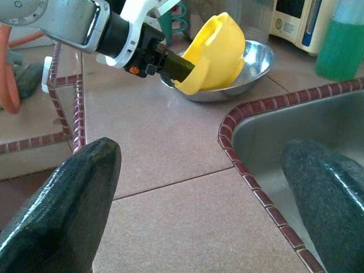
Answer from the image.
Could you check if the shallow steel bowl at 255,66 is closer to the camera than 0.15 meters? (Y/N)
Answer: N
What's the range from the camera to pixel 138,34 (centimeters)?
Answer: 27.4
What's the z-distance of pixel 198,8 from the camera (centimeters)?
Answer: 47.6
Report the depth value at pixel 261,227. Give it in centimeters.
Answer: 19.9
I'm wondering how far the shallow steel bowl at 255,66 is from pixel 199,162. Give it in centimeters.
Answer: 19.0
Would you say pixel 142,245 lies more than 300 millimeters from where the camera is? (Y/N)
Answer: N
